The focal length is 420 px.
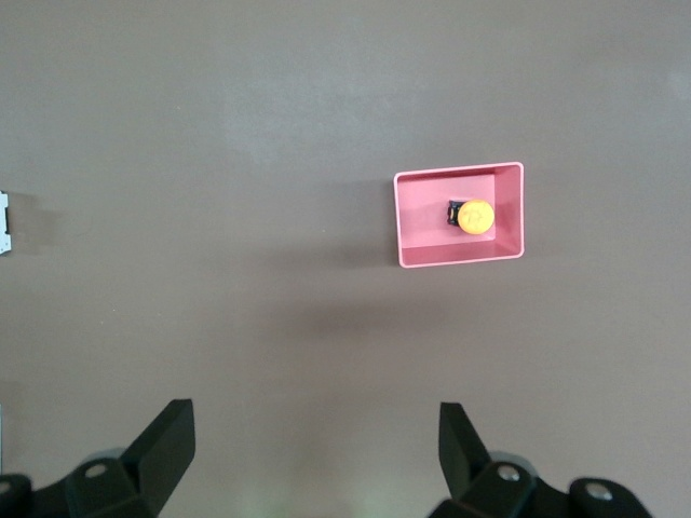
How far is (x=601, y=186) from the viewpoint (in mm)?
532

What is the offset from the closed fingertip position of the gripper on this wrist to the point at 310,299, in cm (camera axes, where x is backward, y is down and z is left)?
(-39.5, -0.8, 4.0)

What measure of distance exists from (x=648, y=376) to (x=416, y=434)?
33.8 centimetres

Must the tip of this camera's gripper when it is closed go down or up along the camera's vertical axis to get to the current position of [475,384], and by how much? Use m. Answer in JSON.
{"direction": "down", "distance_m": 0.115}

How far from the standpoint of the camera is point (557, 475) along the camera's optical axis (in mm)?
615

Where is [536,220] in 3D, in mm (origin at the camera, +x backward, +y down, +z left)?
(-541, -52, -244)

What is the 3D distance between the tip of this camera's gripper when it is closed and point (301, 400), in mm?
450

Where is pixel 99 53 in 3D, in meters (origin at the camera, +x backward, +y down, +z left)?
(-0.494, -0.248, 0.297)

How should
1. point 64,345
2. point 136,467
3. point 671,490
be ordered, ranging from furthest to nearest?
point 671,490 > point 64,345 > point 136,467

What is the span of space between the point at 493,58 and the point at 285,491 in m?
0.657

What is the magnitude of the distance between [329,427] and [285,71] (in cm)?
48.0

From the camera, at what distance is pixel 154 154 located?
0.519 m

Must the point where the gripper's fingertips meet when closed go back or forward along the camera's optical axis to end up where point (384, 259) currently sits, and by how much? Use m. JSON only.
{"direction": "forward", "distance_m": 0.386}

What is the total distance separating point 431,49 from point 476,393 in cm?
45.8

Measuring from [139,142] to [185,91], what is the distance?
86mm

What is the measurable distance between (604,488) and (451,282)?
46.8cm

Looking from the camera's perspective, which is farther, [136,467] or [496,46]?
[496,46]

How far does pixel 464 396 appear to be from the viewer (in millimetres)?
589

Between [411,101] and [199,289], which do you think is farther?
[199,289]

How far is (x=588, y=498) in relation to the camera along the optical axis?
0.094 meters

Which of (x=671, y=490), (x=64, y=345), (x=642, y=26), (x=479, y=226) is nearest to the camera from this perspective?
(x=479, y=226)

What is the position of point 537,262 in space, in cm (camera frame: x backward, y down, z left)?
(-55.2, 0.3, -25.0)

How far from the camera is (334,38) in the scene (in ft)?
1.619

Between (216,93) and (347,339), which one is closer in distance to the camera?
(216,93)

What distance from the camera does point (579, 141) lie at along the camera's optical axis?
1.708 ft

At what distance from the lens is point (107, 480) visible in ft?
0.337

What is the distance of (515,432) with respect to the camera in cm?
60.1
